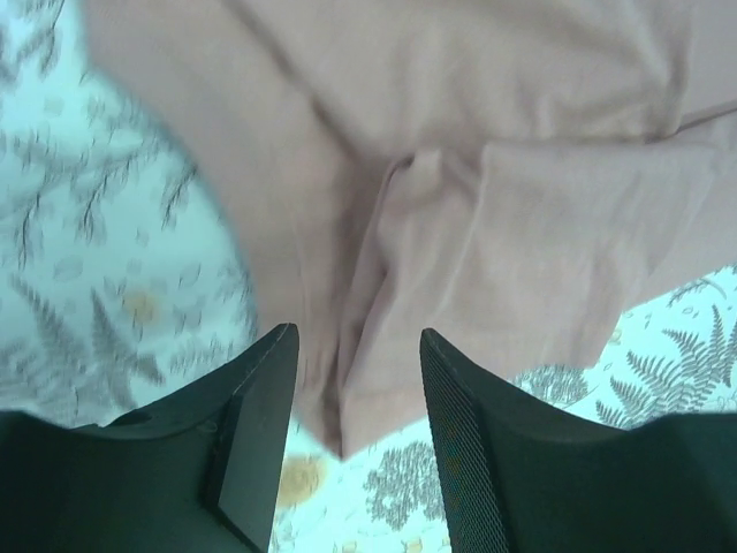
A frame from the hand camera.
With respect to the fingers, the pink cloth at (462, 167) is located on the right.
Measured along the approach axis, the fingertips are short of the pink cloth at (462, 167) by 2.7 inches.
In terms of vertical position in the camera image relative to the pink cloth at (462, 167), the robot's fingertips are further down.
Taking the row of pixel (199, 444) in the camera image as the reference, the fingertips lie above it.
